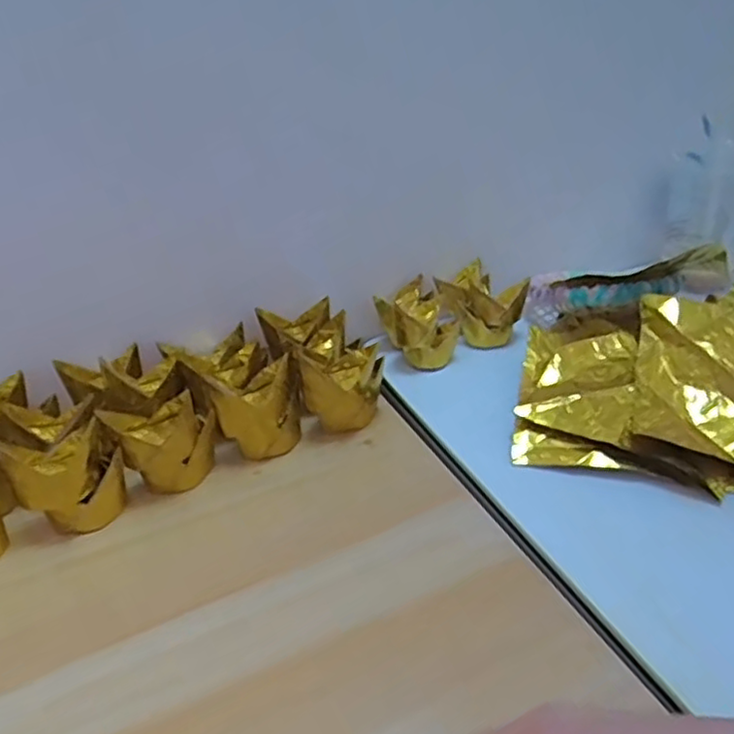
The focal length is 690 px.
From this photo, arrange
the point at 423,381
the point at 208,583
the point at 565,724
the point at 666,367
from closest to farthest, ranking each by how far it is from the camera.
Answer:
the point at 565,724 → the point at 208,583 → the point at 666,367 → the point at 423,381

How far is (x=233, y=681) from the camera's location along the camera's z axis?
34.3 cm

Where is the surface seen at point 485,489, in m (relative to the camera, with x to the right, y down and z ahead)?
(0.076, 0.078, 0.436)

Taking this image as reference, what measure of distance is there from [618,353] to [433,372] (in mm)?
139

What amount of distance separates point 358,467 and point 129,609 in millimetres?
168

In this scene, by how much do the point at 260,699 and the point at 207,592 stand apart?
9.4 cm

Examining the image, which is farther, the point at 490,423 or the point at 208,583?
the point at 490,423

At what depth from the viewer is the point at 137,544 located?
43.5cm

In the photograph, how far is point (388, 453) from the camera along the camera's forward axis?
48.2 cm

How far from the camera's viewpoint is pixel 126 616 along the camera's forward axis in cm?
40.3

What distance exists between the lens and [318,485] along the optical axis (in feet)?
1.52

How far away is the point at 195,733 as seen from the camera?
1.056 feet

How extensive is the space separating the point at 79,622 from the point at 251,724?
0.14 m

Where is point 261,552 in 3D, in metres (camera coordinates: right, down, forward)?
(-0.066, 0.116, 0.428)

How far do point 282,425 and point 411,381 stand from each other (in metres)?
0.11

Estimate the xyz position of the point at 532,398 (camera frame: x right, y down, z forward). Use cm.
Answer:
(11.7, 2.3, 48.0)

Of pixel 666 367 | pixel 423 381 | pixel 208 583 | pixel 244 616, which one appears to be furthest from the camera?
pixel 423 381

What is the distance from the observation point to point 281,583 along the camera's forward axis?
382 millimetres

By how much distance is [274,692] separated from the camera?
0.34 m

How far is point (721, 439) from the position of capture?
436 mm

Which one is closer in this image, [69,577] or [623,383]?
[69,577]

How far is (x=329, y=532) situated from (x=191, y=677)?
0.12 metres

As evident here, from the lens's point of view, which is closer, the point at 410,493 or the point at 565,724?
the point at 565,724
